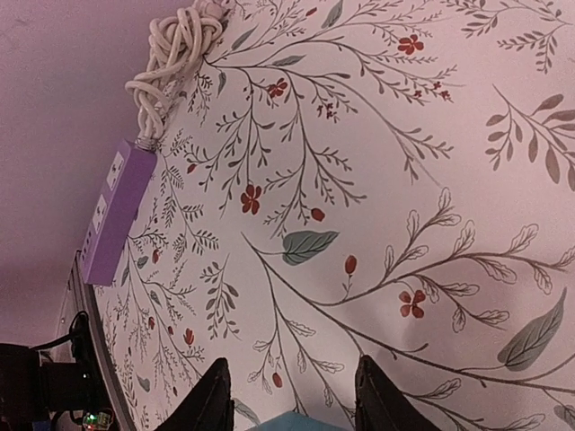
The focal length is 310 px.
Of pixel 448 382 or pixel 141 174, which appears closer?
pixel 448 382

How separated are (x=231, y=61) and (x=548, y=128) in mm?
234

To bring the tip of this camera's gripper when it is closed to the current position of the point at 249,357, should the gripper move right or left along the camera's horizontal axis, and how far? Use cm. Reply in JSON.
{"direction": "left", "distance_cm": 2.3}

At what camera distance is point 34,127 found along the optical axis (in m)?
0.286

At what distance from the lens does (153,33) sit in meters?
0.231

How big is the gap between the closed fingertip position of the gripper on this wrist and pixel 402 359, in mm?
47

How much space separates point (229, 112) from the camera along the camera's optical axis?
218mm

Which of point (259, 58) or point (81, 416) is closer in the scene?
point (259, 58)

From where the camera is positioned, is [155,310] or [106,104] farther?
[106,104]

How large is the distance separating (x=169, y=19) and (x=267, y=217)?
22.7cm

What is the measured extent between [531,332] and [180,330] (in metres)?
0.208

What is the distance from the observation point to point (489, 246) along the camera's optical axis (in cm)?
9.8

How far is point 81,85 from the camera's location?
0.298m

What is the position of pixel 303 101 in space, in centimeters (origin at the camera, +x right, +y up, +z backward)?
(0.9, 6.7, -17.4)

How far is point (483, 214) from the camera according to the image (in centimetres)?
10.2

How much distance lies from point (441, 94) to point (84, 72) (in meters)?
0.382

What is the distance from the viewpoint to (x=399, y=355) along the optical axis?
0.110m

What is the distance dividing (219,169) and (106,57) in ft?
0.837

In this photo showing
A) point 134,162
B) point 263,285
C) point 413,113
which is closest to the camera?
point 413,113

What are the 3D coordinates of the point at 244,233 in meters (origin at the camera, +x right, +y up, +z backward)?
(-0.026, -0.012, -0.179)

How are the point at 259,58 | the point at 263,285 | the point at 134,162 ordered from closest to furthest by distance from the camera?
1. the point at 263,285
2. the point at 259,58
3. the point at 134,162

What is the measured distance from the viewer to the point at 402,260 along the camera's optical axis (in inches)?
4.67

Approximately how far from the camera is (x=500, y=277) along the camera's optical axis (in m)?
0.093

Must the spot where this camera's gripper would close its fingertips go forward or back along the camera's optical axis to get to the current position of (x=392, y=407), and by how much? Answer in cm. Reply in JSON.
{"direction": "back", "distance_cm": 3.2}

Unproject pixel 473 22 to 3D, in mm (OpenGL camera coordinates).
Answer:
(93, 96, -114)

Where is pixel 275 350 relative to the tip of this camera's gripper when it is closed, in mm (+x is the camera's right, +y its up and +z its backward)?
(-8, -18, -54)

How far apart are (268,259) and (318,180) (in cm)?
5.0
